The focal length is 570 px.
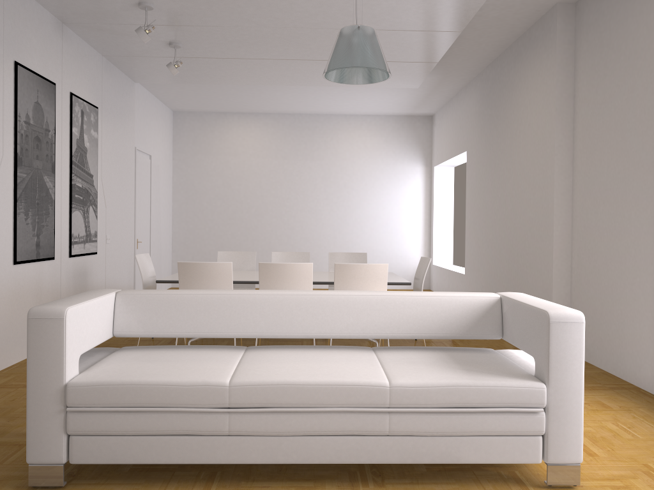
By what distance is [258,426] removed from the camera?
2639 millimetres

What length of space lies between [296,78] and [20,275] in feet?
14.8

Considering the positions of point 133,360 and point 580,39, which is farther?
point 580,39

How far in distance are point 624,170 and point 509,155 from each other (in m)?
2.28

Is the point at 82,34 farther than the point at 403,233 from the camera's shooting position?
No

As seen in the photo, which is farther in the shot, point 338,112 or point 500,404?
point 338,112

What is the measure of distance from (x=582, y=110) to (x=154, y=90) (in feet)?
22.5

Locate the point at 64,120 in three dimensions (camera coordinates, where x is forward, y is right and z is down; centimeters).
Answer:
(593, -275, -118)

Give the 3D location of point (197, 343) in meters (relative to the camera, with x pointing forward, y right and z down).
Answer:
(5.94, -1.36, 1.16)

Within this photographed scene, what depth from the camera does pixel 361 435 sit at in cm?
268

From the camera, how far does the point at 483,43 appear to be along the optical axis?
6907 mm

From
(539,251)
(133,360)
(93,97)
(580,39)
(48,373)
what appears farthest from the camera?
(93,97)

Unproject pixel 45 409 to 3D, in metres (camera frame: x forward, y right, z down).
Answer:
(2.61, -1.30, 0.82)

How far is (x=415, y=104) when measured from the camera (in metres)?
10.3

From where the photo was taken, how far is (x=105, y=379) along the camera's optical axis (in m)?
2.63

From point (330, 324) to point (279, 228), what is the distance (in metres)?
8.15

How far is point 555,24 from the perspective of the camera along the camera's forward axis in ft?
18.5

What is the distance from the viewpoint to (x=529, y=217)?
6.29 meters

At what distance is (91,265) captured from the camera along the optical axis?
22.1 feet

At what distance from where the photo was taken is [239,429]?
2.64 meters

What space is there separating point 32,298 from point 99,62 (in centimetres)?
314

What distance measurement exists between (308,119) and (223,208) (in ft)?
8.05

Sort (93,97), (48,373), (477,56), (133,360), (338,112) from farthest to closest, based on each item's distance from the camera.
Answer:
(338,112) > (477,56) > (93,97) > (133,360) > (48,373)
